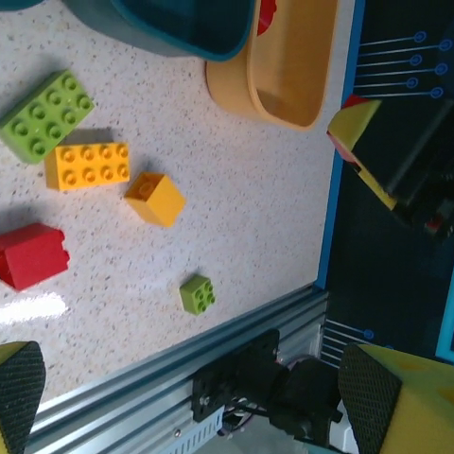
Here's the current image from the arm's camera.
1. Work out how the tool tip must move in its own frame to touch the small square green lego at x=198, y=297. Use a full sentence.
In the end effector's own frame, reaching the small square green lego at x=198, y=297 takes a move of 7 mm right, 175 mm down and 251 mm forward.
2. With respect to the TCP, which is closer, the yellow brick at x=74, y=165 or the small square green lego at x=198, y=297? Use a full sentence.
The hand is nearer to either the yellow brick at x=74, y=165 or the small square green lego at x=198, y=297, and that one is the yellow brick.
